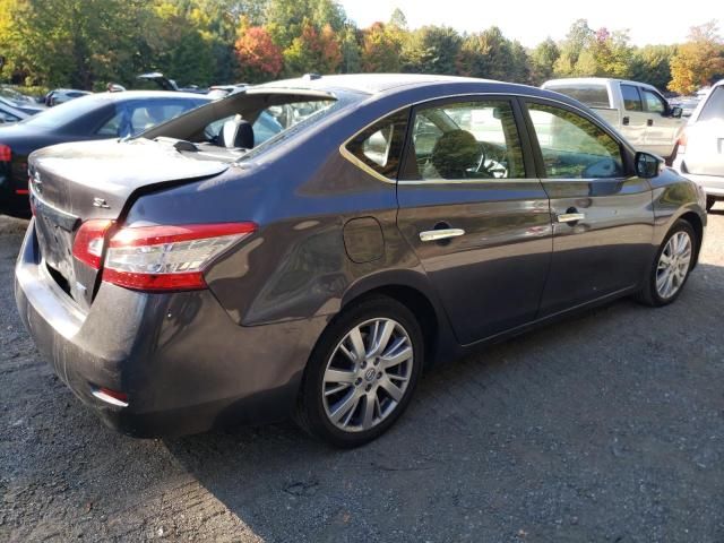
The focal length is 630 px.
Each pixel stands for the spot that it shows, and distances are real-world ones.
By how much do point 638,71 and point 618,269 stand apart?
2950 inches

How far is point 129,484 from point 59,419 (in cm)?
69

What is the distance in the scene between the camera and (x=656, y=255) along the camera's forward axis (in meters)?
4.36

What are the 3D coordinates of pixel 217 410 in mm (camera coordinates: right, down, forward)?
(-536, 515, 2324)

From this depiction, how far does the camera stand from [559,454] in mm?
2797

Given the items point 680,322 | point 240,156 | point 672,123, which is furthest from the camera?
point 672,123

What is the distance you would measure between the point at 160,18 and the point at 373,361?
61590mm

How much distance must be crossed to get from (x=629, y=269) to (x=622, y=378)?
92 centimetres

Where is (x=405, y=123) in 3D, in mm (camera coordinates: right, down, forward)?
(198, -671, 2844)

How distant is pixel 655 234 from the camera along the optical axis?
4242mm

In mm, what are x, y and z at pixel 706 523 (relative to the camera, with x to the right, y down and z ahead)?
(1308, 956, 2375)

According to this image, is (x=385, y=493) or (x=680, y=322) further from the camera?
(x=680, y=322)

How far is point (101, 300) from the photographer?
222cm

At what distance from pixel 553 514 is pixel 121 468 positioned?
1763mm

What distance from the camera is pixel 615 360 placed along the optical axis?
374 centimetres

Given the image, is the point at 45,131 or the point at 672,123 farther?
the point at 672,123

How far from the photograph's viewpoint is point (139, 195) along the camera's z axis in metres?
2.23

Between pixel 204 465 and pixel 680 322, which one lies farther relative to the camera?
pixel 680 322

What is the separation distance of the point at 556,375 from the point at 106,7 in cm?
5151

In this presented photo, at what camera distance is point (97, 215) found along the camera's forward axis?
7.50 feet

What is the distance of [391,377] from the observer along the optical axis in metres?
2.86

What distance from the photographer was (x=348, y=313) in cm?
259

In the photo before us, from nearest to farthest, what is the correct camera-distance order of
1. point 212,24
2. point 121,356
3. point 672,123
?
point 121,356
point 672,123
point 212,24
